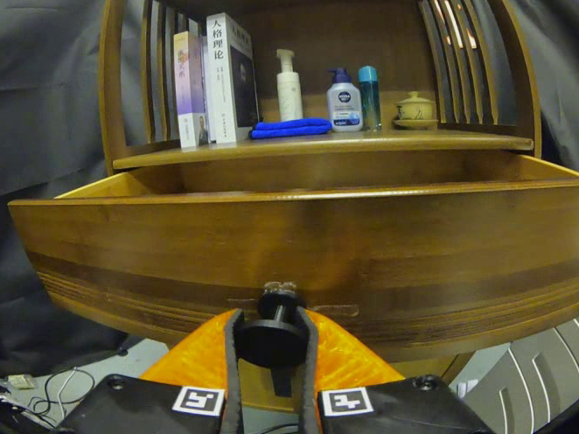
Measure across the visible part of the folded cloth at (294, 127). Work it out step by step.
Physical size ≈ 13.7 cm
Endpoints: (251, 131), (332, 125)
Apparent size = √((332 - 251)² + (131 - 125)²) = 81 px
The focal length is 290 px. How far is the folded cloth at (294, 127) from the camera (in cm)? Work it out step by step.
Distance from the camera = focal length · physical size / apparent size = 290 · 13.7 / 81 = 49.0 cm
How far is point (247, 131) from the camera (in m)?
0.499
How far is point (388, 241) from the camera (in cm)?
14.4
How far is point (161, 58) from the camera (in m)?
0.434
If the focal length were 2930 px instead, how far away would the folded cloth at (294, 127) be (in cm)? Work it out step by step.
Distance from the camera = focal length · physical size / apparent size = 2930 · 13.7 / 81 = 495.6 cm
